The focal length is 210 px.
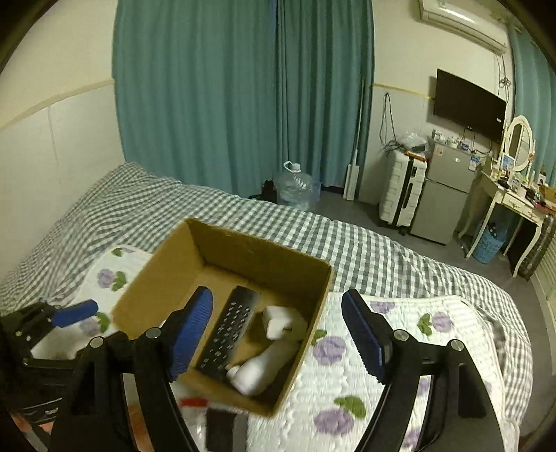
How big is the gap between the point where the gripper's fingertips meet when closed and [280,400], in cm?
11.1

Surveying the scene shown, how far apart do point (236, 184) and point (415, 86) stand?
1802 millimetres

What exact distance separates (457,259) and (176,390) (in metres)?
1.998

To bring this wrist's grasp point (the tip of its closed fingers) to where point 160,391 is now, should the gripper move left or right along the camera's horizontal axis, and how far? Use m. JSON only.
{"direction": "left", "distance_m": 0.038}

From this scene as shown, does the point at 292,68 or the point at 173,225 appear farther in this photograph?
the point at 292,68

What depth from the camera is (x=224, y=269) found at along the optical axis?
1.181ft

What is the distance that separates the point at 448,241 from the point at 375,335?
195.4cm

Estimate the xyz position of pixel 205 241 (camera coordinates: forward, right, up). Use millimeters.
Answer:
(317, -111, -12)

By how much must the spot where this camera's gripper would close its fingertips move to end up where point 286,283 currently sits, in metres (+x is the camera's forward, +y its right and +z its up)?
(0.180, 0.012, -0.037)

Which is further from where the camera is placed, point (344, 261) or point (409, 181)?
point (409, 181)

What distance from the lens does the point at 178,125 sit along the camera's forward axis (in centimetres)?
105.2

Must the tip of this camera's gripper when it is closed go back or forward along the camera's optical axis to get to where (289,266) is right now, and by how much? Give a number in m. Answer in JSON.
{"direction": "forward", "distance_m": 0.151}

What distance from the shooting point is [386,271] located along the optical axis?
0.354 m

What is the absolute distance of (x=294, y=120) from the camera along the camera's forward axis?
195.0cm

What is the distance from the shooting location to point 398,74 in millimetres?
1231

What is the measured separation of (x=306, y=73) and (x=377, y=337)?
222.5 cm

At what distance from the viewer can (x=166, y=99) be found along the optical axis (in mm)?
901

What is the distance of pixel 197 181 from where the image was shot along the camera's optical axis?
1374 mm

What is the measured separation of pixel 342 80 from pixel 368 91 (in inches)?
10.70

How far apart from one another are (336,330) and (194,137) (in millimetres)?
1339

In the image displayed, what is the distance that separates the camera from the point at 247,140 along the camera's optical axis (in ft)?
5.485

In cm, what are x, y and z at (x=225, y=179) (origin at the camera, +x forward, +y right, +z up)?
(158.2, -40.0, 41.3)

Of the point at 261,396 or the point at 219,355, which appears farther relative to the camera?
the point at 219,355

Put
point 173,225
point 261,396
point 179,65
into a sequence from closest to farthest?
point 261,396 → point 173,225 → point 179,65

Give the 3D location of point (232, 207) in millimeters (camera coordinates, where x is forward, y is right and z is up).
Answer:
(509, -108, 63)

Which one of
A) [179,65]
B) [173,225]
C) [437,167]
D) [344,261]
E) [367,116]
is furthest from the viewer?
[367,116]

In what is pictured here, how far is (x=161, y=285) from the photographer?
0.897ft
